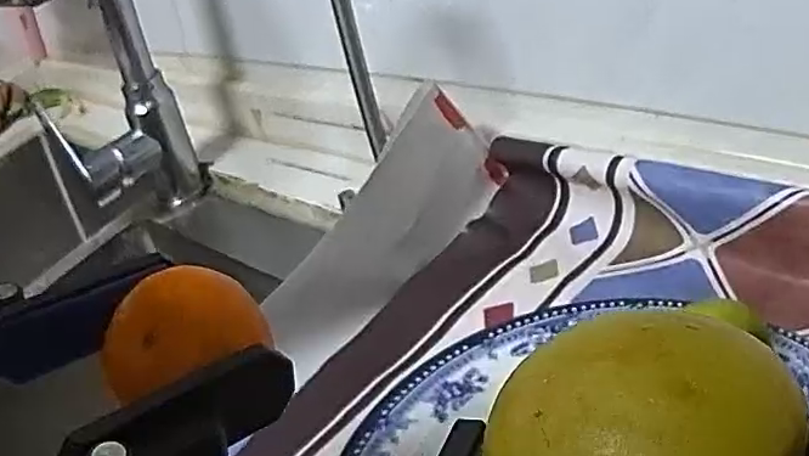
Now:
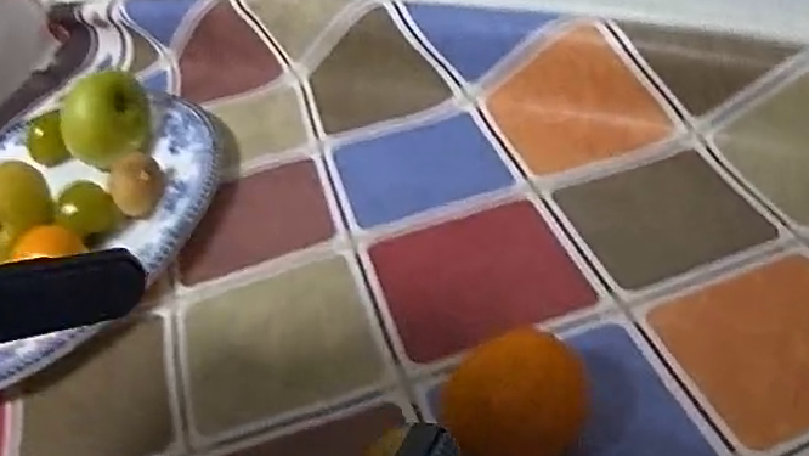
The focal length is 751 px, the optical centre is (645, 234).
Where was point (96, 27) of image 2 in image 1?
[572, 182]
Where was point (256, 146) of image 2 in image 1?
out of view
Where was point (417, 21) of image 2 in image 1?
out of view
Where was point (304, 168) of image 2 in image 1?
out of view
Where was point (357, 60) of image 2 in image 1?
out of view
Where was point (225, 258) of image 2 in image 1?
out of view
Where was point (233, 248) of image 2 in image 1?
out of view
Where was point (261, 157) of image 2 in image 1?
out of view
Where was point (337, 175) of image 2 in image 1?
out of view
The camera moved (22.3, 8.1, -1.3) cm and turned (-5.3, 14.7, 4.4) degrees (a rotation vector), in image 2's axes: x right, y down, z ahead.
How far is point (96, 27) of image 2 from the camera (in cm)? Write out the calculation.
Match in image 1: (572, 182)
Lens distortion: too large to triangulate
Estimated depth: about 38.9 cm
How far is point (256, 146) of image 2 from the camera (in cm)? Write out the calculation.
Match in image 1: out of view, so can't triangulate
Estimated depth: about 32.3 cm
